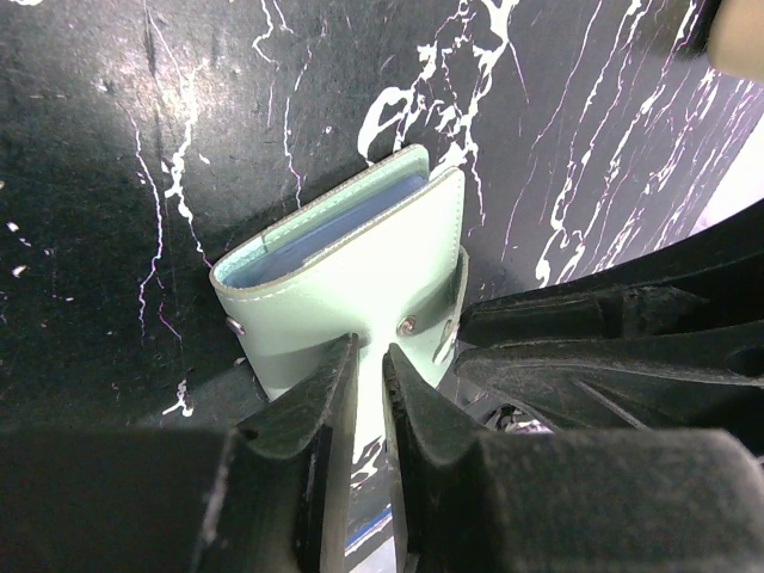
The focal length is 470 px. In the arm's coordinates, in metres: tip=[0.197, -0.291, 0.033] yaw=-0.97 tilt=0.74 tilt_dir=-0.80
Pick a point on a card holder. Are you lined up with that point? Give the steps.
Card holder: pixel (370, 262)
Where the gripper would land if lowered vertically: (364, 345)
Gap right in the picture ~ 0.002 m
Gap up in the picture ~ 0.034 m
Picture right, in the arm's axes = (cos(yaw), sin(yaw)) = (cos(-0.97), sin(-0.97)) = (0.565, -0.825)
Picture up, in the arm's axes = (-sin(yaw), cos(yaw)) = (0.825, 0.565)
Move = gap right * picture right + gap up * picture up = 0.002 * (0.565, -0.825) + 0.034 * (0.825, 0.565) = (0.029, 0.018) m
Goal = tip + move = (0.197, -0.291) + (0.029, 0.018) = (0.226, -0.273) m
Distance to move = sqrt(0.029**2 + 0.018**2) = 0.034 m
Lined up (within 0.02 m)? 0.034 >= 0.02, so no
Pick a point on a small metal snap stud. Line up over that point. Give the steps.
Small metal snap stud: pixel (236, 328)
Where the gripper would land if lowered vertically: (364, 345)
Gap right in the picture ~ -0.035 m
Gap up in the picture ~ 0.024 m
Picture right, in the arm's axes = (cos(yaw), sin(yaw)) = (cos(-0.97), sin(-0.97)) = (0.565, -0.825)
Picture up, in the arm's axes = (-sin(yaw), cos(yaw)) = (0.825, 0.565)
Move = gap right * picture right + gap up * picture up = -0.035 * (0.565, -0.825) + 0.024 * (0.825, 0.565) = (0.000, 0.042) m
Goal = tip + move = (0.197, -0.291) + (0.000, 0.042) = (0.197, -0.249) m
Distance to move = sqrt(0.000**2 + 0.042**2) = 0.042 m
Lined up already (within 0.02 m)? 0.042 >= 0.02, so no
